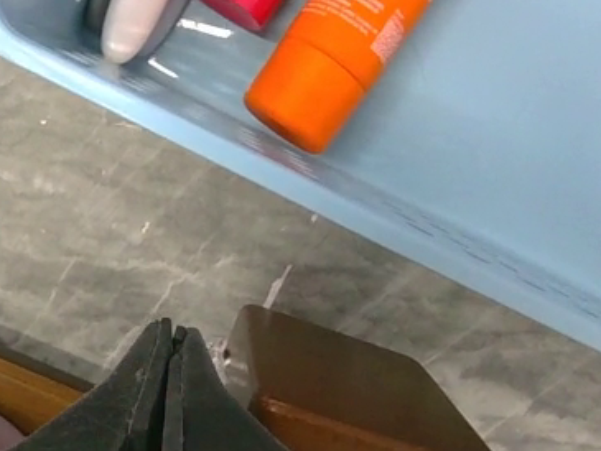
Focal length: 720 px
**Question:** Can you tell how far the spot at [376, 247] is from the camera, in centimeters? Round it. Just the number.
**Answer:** 25

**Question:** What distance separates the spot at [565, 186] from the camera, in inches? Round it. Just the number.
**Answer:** 10

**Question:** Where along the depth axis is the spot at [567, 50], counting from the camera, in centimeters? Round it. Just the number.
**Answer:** 24

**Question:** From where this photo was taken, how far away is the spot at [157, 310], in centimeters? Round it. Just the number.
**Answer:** 24

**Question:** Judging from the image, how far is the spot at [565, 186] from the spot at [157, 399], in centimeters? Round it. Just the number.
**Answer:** 19

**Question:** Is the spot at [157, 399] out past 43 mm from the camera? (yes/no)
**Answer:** Yes.

